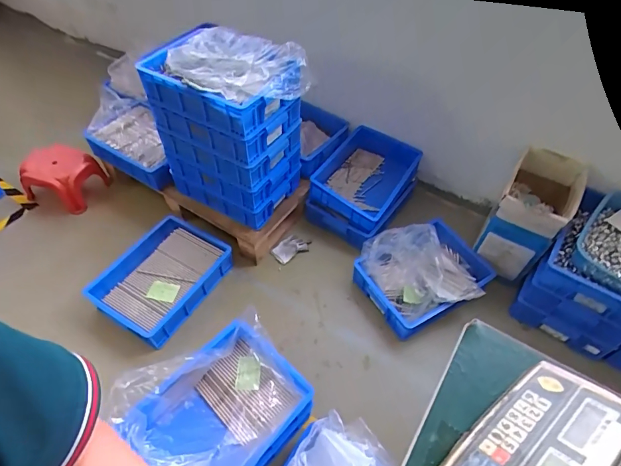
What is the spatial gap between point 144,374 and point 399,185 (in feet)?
3.305

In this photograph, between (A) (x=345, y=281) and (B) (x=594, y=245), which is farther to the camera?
(A) (x=345, y=281)

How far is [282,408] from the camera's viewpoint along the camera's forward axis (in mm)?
980

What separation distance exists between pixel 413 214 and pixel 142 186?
109.1cm

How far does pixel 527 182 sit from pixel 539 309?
0.425 meters

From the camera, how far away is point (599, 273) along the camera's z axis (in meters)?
1.115

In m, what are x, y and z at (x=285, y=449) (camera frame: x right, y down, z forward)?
(-0.068, 0.587, 1.086)

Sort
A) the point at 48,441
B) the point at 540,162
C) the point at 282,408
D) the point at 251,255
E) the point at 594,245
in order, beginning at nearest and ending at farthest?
the point at 48,441
the point at 282,408
the point at 594,245
the point at 540,162
the point at 251,255

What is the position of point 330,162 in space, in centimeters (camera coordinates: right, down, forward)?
(7.5, -27.1, 153.4)

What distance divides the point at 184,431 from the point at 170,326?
352 millimetres

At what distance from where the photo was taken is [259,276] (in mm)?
1487

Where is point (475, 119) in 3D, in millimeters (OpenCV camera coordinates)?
(675, -463, 1635)

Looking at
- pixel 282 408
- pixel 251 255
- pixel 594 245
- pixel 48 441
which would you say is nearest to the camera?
pixel 48 441

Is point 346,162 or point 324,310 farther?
point 346,162

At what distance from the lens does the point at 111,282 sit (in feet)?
4.527

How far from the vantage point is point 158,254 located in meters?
1.432

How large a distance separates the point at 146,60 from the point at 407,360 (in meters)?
1.206

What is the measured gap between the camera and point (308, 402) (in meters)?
1.052

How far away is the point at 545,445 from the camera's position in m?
0.398

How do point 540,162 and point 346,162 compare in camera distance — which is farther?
point 346,162

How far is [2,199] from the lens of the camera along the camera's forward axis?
62.37 inches

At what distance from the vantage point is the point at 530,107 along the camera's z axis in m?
1.600

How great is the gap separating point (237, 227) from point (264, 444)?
2.409 feet
